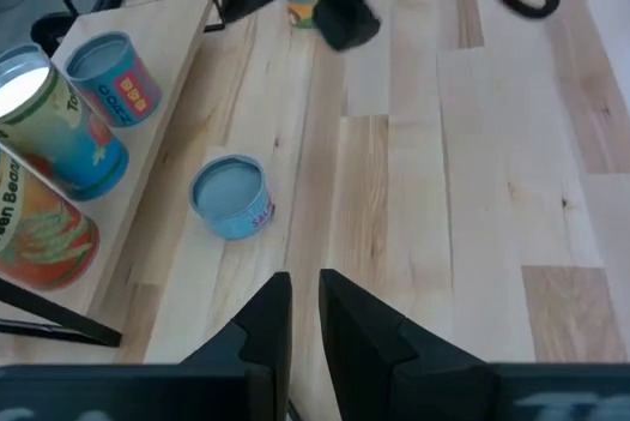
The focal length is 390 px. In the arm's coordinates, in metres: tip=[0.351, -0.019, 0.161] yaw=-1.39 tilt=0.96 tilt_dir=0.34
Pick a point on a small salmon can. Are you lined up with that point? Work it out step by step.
Small salmon can: pixel (108, 72)
Going straight down, the gripper lands at: (345, 396)
Offset right in the picture ≈ -0.164 m
Offset up in the picture ≈ 0.241 m
Picture right, in the arm's axes = (cos(yaw), sin(yaw)) = (cos(-1.39), sin(-1.39)) = (0.180, -0.984)
Picture up, in the arm's axes = (-sin(yaw), cos(yaw)) = (0.984, 0.180)
Move = offset right · picture right + offset up · picture up = -0.164 · (0.180, -0.984) + 0.241 · (0.984, 0.180) = (0.208, 0.205) m
Target = tip + move = (0.351, -0.019) + (0.208, 0.205) = (0.559, 0.186) m
Length of the move = √(0.208² + 0.205²) = 0.292 m
Lined up (within 0.02 m)? 0.292 ≥ 0.02, so no
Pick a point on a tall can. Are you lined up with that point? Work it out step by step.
Tall can: pixel (28, 107)
Going straight down, the gripper lands at: (345, 396)
Offset right in the picture ≈ -0.181 m
Offset up in the picture ≈ 0.160 m
Picture right, in the arm's axes = (cos(yaw), sin(yaw)) = (cos(-1.39), sin(-1.39)) = (0.180, -0.984)
Picture up, in the arm's axes = (-sin(yaw), cos(yaw)) = (0.984, 0.180)
Move = offset right · picture right + offset up · picture up = -0.181 · (0.180, -0.984) + 0.160 · (0.984, 0.180) = (0.125, 0.207) m
Target = tip + move = (0.351, -0.019) + (0.125, 0.207) = (0.476, 0.188) m
Length of the move = √(0.125² + 0.207²) = 0.242 m
Lined up (within 0.02 m)? 0.242 ≥ 0.02, so no
